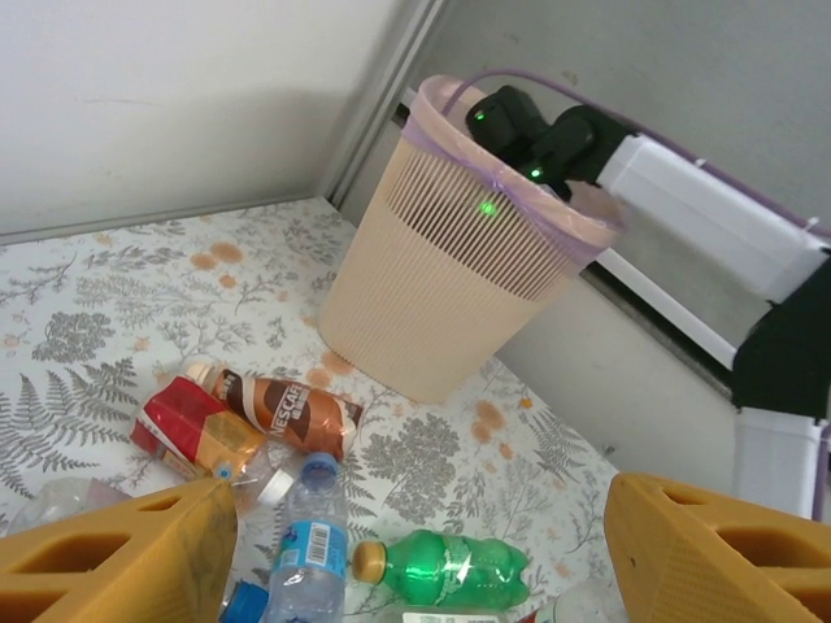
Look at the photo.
Operator: Packing a shelf left to right in the order shown in the photo, does the blue-capped bottle @ (305, 537) go in before or after the green bottle @ (455, 569)?
Robot: before
Operator: Which direction, right or left, would the blue-capped bottle @ (305, 537) need to go to end up on the other side of the green bottle @ (455, 569) as seen by the camera?
Robot: right
